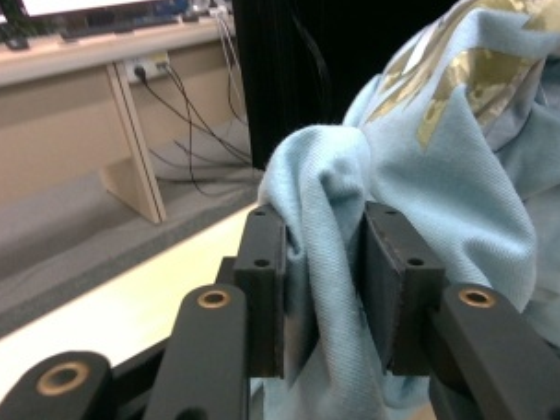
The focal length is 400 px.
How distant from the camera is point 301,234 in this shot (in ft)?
0.313

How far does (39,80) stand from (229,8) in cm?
85.1

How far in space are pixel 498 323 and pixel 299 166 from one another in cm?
6.1

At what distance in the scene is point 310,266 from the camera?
91 millimetres

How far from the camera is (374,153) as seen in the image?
0.125m

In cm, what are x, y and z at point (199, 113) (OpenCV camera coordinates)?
(-33.7, -40.8, 169.3)

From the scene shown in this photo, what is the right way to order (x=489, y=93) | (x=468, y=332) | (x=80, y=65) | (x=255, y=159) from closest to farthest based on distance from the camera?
(x=468, y=332) < (x=489, y=93) < (x=80, y=65) < (x=255, y=159)

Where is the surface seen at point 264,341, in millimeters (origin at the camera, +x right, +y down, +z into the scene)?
(-3, 26, 80)

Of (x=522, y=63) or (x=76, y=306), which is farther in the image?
(x=76, y=306)

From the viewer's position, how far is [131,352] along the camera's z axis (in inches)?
12.74

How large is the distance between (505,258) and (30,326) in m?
0.397

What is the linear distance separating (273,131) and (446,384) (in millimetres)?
1457

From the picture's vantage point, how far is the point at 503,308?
0.067 meters

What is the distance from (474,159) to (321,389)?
0.224 ft

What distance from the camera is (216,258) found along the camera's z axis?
421 millimetres

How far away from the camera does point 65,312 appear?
37.5cm

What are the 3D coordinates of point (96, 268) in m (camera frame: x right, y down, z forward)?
(-0.710, 0.225, 1.566)

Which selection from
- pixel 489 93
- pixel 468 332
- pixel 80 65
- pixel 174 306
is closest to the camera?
pixel 468 332

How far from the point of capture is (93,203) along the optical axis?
80.20 inches

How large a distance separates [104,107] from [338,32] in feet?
2.818

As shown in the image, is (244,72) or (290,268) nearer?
(290,268)

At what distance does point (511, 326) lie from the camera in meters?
0.062

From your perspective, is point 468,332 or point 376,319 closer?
point 468,332
